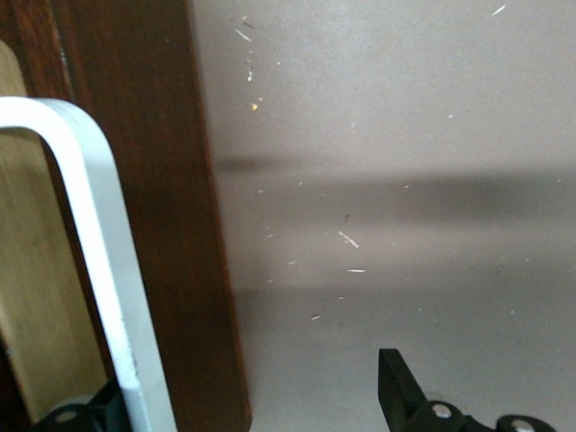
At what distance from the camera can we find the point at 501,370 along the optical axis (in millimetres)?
247

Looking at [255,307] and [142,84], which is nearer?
[142,84]

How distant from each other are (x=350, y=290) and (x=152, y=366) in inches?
6.32

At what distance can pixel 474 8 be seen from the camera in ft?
0.641

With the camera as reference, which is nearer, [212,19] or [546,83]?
[546,83]

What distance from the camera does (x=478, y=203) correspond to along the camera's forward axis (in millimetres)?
222

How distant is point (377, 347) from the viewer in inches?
10.45

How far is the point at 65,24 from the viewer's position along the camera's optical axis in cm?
13.4

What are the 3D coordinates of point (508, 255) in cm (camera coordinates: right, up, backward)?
(13.6, -2.4, -22.6)

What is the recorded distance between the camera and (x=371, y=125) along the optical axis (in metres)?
0.225

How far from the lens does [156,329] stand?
17.9 cm

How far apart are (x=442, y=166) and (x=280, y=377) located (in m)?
0.199

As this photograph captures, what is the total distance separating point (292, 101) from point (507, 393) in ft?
0.799

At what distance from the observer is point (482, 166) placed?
216 mm

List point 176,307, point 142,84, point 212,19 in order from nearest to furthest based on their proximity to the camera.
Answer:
1. point 142,84
2. point 176,307
3. point 212,19

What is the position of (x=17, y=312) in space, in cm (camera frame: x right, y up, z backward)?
(-8.5, -3.0, -11.7)

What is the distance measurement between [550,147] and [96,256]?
0.228m

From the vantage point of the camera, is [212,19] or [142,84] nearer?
[142,84]

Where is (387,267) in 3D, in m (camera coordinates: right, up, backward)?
(0.066, -0.034, -0.247)

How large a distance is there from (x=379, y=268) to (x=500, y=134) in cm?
10.8

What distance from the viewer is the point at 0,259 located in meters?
0.113

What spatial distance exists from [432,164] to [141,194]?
0.163m

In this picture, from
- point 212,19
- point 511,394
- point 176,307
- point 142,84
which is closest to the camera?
point 142,84
